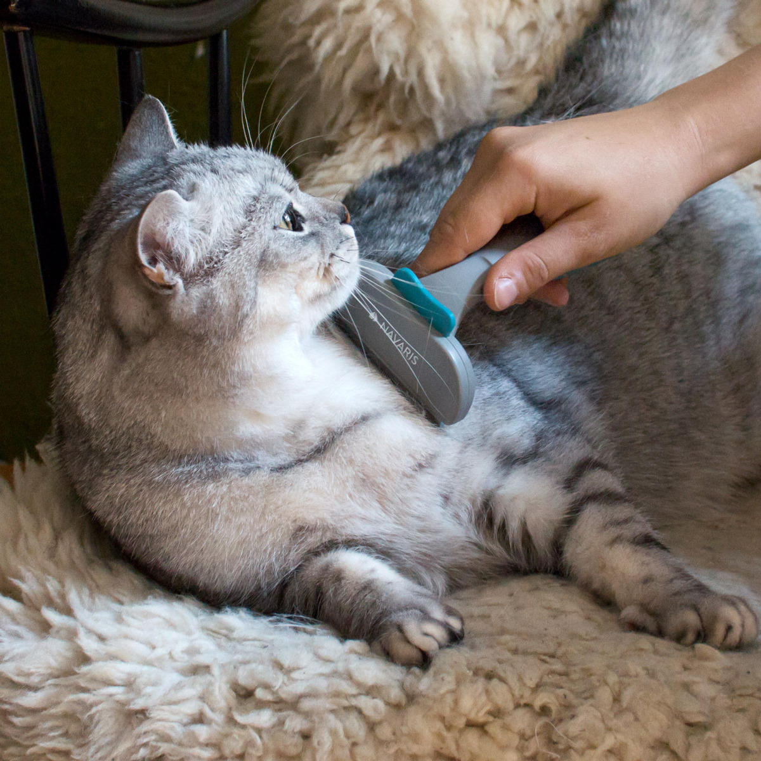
From the image, estimate how long the teal rubber grip really is. [cm] Leave out the unit.
3.6
From this vantage point, how far off is the grooming brush (cm)? Leave out the unit.
50.4
